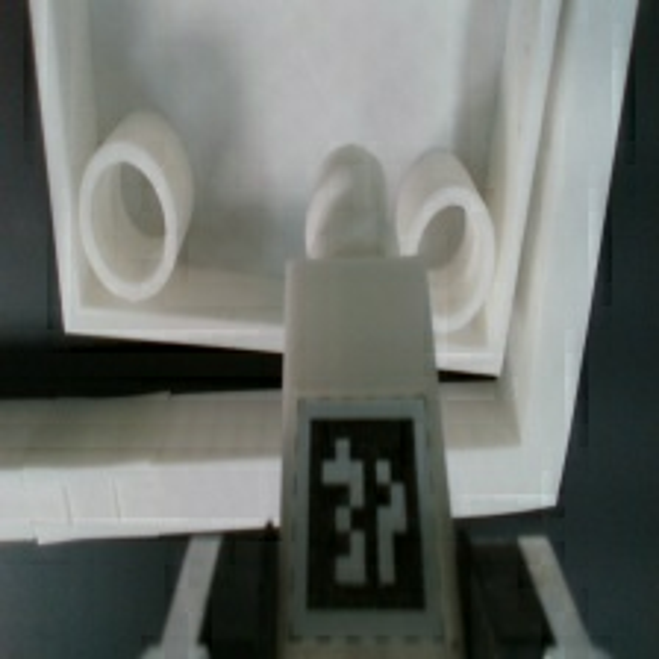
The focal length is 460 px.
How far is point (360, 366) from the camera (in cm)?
9.2
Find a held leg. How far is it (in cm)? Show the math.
Pixel: (360, 413)
Opposite edges: (283, 457), (442, 457)
Size in the image = 442 − 283 = 159 px
Actual size ≈ 2.9 cm
Depth = focal length × actual size ÷ size in the image = 460 × 2.9 ÷ 159 = 8.4 cm
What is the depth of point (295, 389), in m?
0.091
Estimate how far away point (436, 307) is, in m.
0.180
